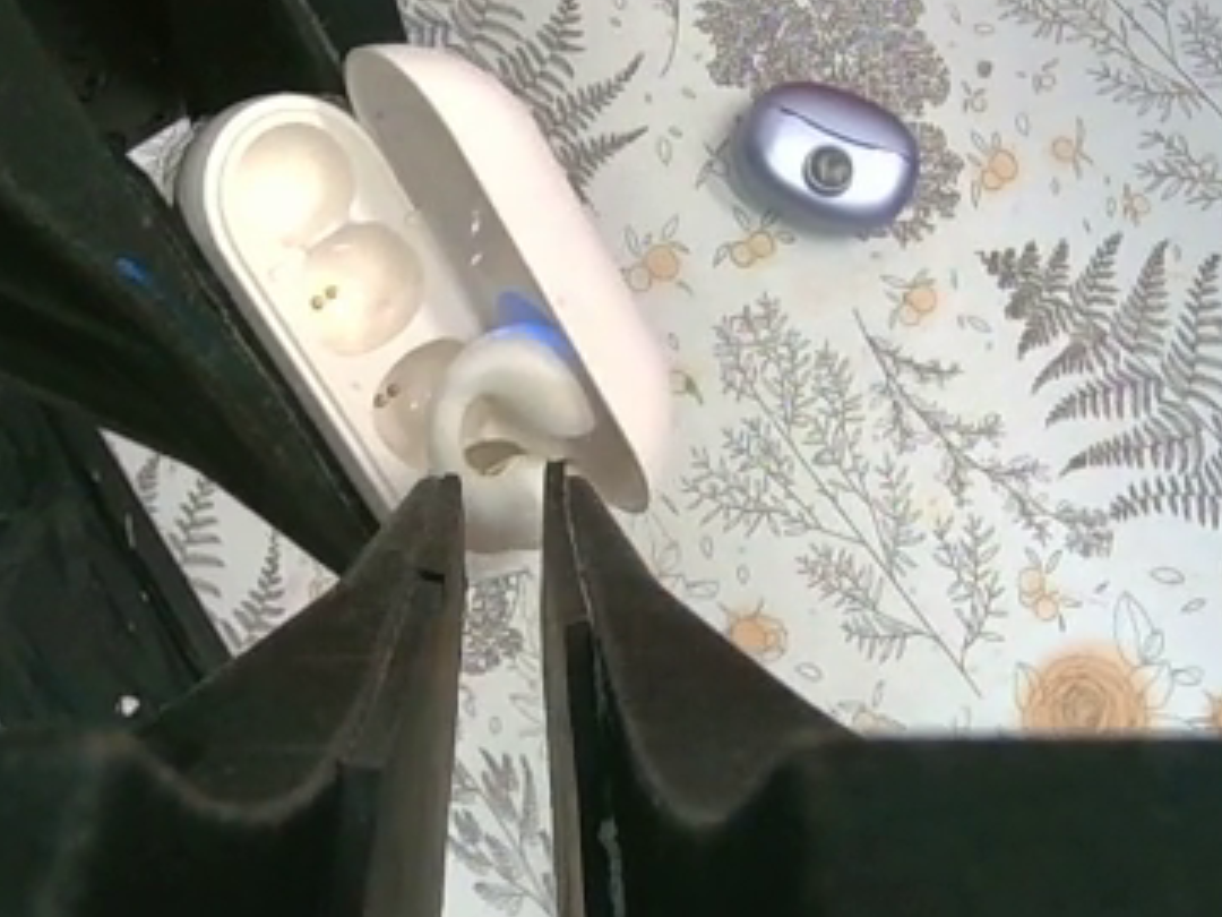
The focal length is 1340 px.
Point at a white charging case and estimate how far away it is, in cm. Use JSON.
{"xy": [371, 236], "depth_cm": 16.1}
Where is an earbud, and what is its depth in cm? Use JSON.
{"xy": [517, 405], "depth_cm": 15.8}
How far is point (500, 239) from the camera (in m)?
0.154
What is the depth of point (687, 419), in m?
0.466
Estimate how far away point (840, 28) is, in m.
0.492
